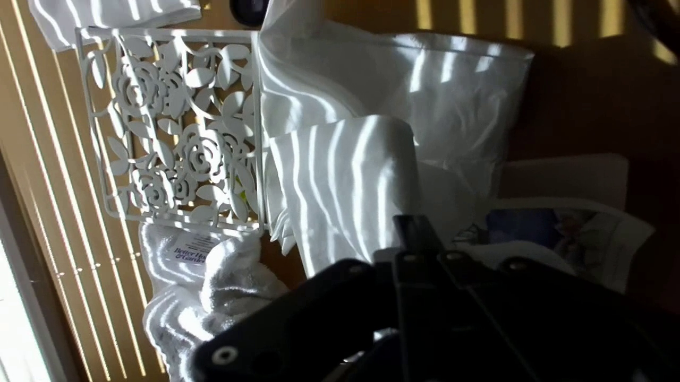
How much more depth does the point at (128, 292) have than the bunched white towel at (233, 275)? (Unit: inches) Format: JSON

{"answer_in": 3.3}

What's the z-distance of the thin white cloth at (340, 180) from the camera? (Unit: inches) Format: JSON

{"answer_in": 7.8}

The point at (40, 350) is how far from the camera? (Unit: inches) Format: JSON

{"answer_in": 18.1}

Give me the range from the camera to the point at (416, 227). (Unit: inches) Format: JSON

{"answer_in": 6.0}

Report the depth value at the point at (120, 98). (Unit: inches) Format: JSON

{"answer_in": 12.5}

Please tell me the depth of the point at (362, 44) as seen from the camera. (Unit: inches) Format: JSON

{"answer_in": 10.9}

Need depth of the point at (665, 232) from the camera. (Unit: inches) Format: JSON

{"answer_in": 10.3}

